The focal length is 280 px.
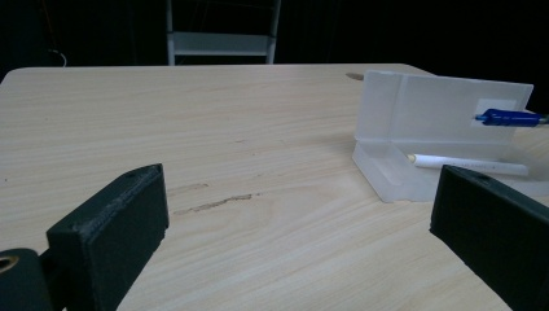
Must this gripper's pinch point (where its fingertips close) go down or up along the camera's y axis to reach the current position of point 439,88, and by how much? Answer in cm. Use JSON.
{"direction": "up", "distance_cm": 7.8}

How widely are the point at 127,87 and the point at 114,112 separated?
0.08 metres

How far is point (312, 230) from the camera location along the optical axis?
0.685 feet

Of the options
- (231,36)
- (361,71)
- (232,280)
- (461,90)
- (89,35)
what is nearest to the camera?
(232,280)

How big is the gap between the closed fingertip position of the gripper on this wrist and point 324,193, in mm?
139

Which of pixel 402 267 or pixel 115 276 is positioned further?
pixel 402 267

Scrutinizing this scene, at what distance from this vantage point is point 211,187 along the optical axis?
23.5 centimetres

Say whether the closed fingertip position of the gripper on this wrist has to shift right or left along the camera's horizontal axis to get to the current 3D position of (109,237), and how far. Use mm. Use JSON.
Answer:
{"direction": "left", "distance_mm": 45}

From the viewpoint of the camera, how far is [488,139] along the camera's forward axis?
0.34m

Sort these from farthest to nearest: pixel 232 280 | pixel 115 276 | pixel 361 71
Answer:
pixel 361 71
pixel 232 280
pixel 115 276

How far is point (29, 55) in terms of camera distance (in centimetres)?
105.5

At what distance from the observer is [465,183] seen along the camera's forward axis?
0.08 meters

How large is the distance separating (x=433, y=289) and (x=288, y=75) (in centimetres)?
41.1

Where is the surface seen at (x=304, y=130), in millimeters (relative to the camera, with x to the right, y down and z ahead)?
(36, -31, 340)

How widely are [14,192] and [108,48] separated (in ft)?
4.95

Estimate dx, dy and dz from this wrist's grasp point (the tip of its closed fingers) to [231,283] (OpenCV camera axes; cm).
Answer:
(-3.5, 6.8, 5.3)

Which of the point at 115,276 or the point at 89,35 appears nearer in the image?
the point at 115,276

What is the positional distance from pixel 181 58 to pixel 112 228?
2021mm

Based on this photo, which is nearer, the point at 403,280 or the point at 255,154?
the point at 403,280

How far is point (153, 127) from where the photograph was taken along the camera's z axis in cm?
30.2

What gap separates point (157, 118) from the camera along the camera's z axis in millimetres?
319

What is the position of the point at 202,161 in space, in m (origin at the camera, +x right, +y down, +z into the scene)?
(-0.067, 0.005, 0.263)

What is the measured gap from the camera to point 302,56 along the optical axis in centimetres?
202.5

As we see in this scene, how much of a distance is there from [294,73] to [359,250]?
39.5 cm

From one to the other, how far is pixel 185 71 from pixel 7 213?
32.7 centimetres

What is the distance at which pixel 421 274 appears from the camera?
18.9 cm

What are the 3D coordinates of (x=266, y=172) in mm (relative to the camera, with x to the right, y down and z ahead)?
(-8, 16, 260)
